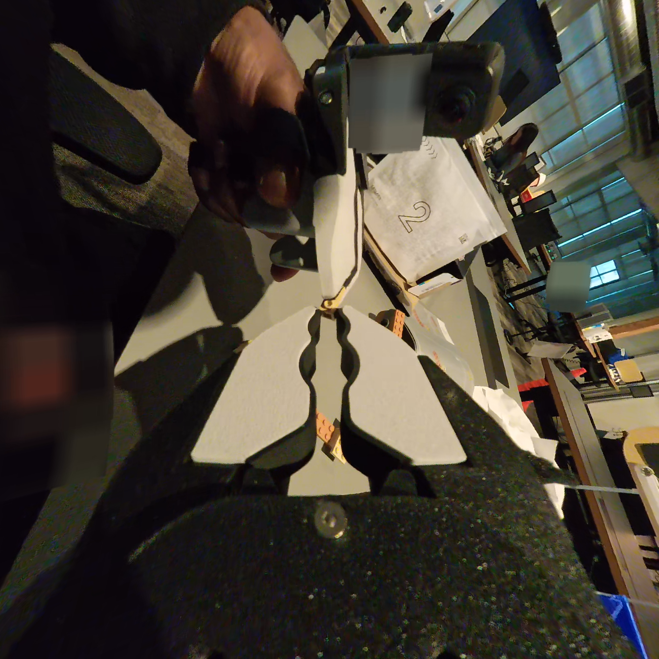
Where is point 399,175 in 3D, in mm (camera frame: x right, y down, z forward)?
(92, -203, 364)

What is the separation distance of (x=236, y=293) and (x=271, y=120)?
125 mm

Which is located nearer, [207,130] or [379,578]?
[379,578]

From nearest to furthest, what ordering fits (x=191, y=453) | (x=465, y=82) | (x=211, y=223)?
(x=191, y=453) → (x=465, y=82) → (x=211, y=223)

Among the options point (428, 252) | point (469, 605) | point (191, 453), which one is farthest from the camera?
point (428, 252)

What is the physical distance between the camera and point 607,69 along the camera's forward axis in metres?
4.609

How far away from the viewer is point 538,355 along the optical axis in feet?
12.726

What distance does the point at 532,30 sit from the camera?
12.512 ft

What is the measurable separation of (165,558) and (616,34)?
7305mm

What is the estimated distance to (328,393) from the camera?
0.836 feet

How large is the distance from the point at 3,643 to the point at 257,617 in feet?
0.493

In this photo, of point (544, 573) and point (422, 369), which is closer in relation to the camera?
point (544, 573)

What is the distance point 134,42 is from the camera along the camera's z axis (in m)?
0.153

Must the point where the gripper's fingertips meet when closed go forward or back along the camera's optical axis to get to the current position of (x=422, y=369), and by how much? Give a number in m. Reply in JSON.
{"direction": "back", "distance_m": 0.054}

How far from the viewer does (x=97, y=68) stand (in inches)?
6.95

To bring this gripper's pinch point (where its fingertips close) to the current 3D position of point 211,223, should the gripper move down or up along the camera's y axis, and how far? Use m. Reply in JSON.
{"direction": "up", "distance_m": 0.078}

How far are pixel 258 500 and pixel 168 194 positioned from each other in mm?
1263

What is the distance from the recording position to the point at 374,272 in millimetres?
388

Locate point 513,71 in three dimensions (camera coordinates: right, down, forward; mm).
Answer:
(2747, -3846, 4117)

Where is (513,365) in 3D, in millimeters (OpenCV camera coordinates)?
(2447, 482, 3681)

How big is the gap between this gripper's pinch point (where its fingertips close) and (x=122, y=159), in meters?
0.293

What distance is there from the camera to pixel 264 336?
103 mm

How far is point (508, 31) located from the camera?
3.876 meters

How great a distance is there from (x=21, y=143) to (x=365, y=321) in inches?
6.50

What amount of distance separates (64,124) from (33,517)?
0.311m

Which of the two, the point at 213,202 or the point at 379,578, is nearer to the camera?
the point at 379,578

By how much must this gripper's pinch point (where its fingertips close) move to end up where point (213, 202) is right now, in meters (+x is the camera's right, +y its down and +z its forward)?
(-0.078, -0.075, 0.041)
